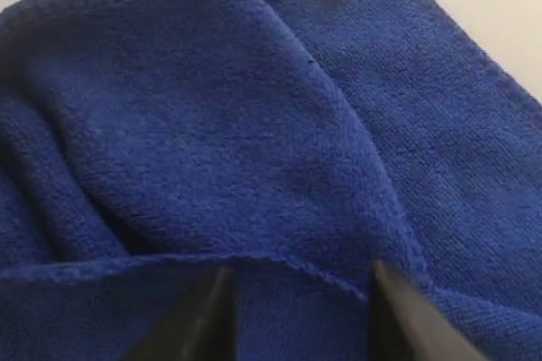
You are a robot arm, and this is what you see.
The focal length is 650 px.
what's the side-to-side gap from the fingers to the blue towel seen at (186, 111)
(A) 0.031 metres left (B) 0.031 metres right
(A)
Question for the scene: gripper goes 0.1 metres ahead in its facing direction — is the blue towel still beyond it?
(A) Yes (B) No
(B)
Up or down, going by the wrist camera, to point the end effector at the blue towel?
(A) up (B) down
(A)
